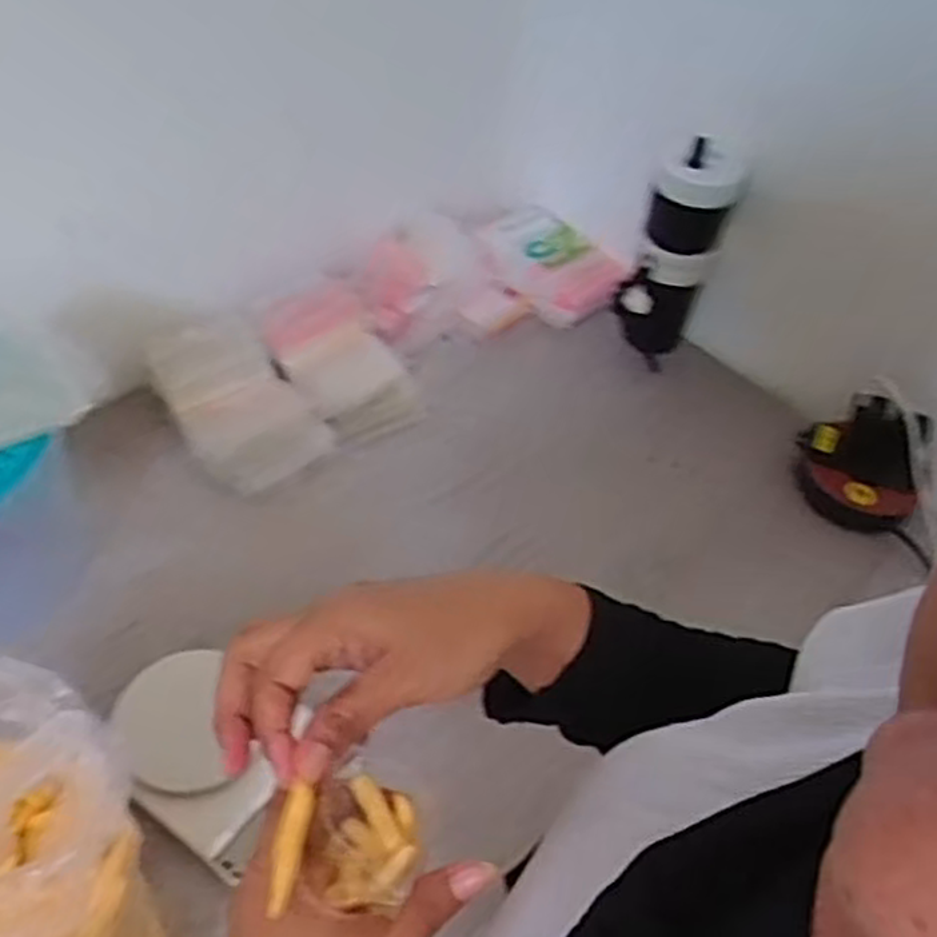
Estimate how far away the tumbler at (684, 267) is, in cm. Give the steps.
Opposite edges: (717, 142), (631, 347)
Physical size: about 23.6 cm
Size in pixels = sqrt((717 - 631)^2 + (347 - 142)^2) = 222 px
Focal length: about 950 px
Distance from the camera = focal length * physical size / size in pixels = 950 * 23.6 / 222 = 101.0 cm
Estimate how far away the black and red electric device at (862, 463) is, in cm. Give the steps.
Opposite edges: (858, 393), (858, 532)
Physical size: about 13.9 cm
Size in pixels = 532 - 393 = 139 px
Distance from the camera = focal length * physical size / size in pixels = 950 * 13.9 / 139 = 95.0 cm
